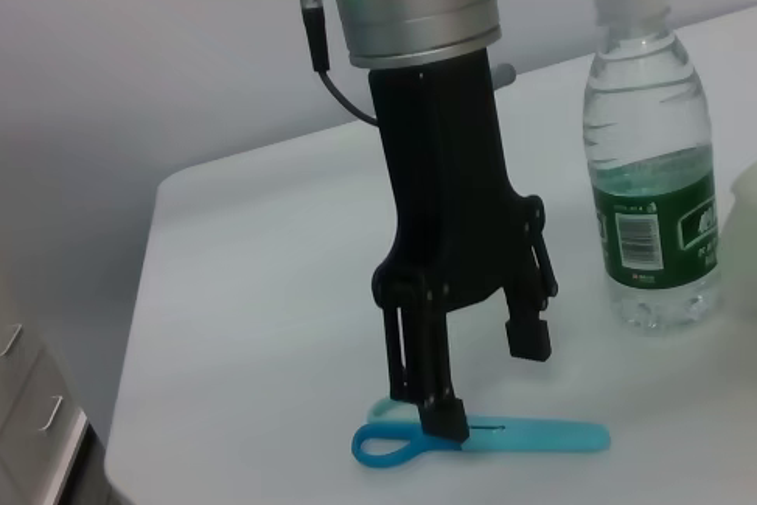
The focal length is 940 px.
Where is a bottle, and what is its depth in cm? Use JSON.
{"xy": [650, 167], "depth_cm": 43.7}
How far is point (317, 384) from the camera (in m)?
0.512
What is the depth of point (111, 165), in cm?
81.1
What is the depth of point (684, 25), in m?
0.869
